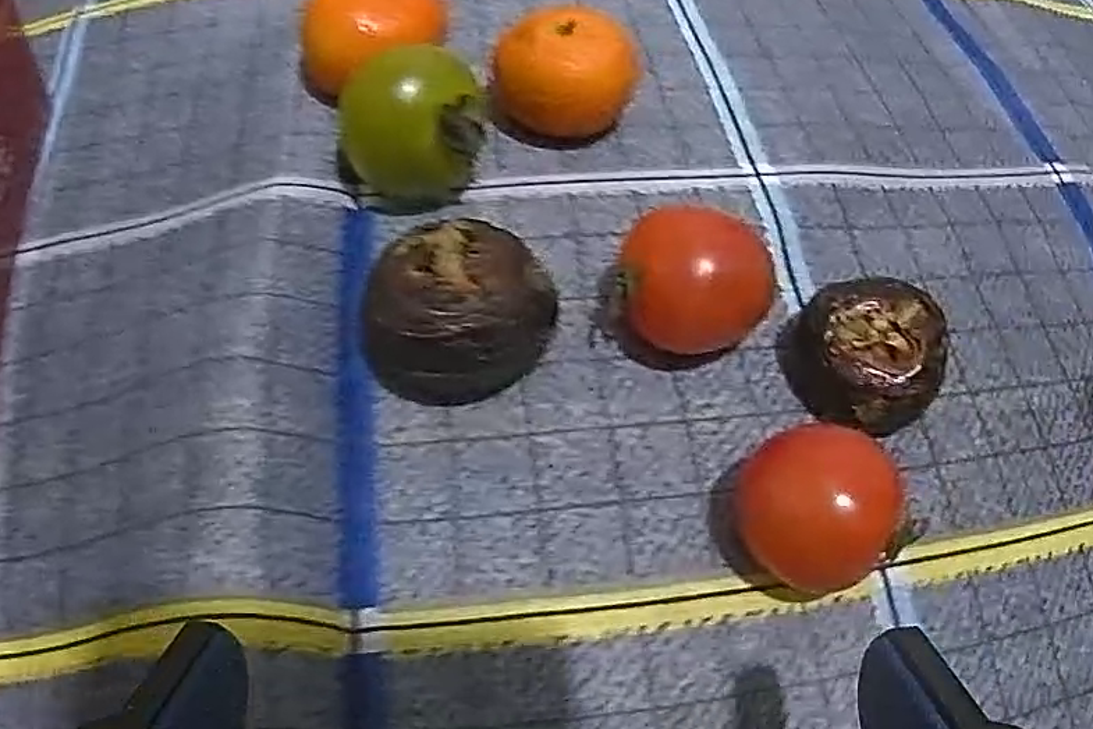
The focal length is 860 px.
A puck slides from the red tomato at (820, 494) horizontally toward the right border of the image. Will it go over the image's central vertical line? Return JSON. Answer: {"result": "no"}
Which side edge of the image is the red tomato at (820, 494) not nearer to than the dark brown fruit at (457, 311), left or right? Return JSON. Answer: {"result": "left"}
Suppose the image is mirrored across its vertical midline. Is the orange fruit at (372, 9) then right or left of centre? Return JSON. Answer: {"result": "right"}
